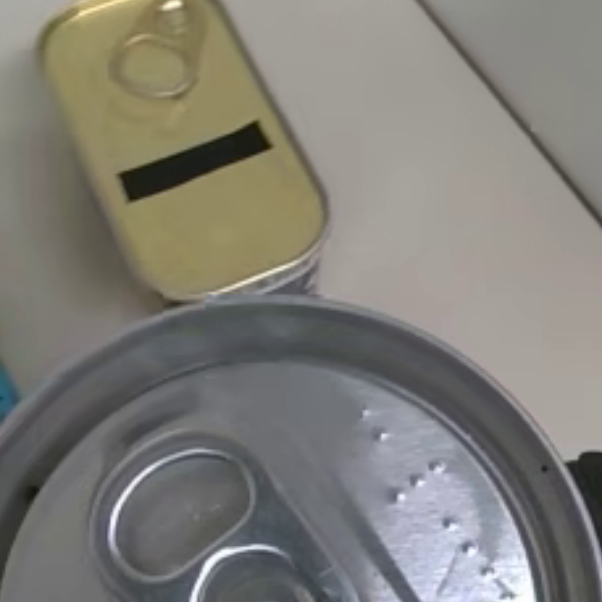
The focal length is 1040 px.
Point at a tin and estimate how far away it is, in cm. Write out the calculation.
Pixel: (206, 190)
Opposite edges: (96, 193), (272, 105)
Size in pixels = √((272 − 96)² + (193 − 105)²) = 197 px
Real size ≈ 5.5 cm
Depth = focal length × real size ÷ size in pixels = 1040 × 5.5 ÷ 197 = 29.0 cm
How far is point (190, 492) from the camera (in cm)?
8.7
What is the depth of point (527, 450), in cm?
9.1
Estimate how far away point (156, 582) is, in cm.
8.5
